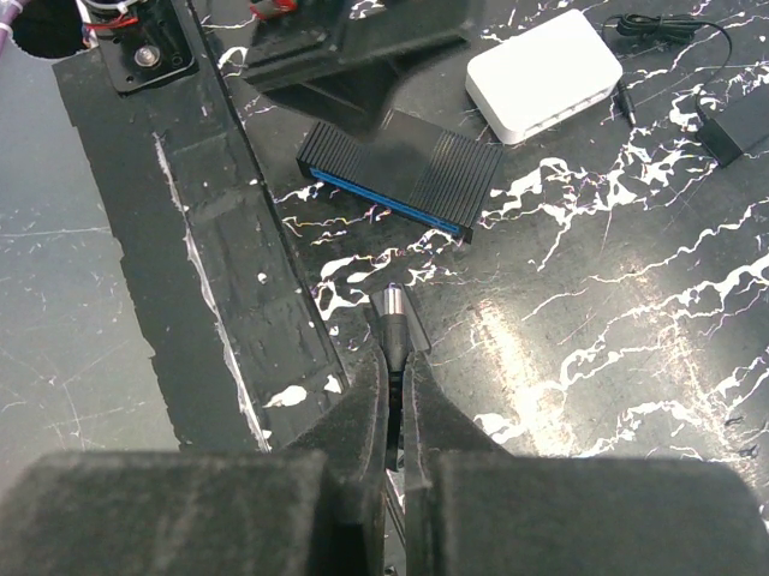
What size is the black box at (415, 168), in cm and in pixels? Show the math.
Actual span ≈ 13.8 cm
Edges: (313, 127), (485, 196)
Span in pixels = sqrt((485 - 313)^2 + (196 - 127)^2) = 185 px
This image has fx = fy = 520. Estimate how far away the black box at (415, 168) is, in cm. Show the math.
Distance = focal length * actual span / span in pixels = 520 * 13.8 / 185 = 38.8 cm
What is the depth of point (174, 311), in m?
0.380
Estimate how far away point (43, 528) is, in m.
0.031
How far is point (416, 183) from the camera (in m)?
0.388
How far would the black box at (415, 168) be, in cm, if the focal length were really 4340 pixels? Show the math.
Distance = focal length * actual span / span in pixels = 4340 * 13.8 / 185 = 323.7 cm
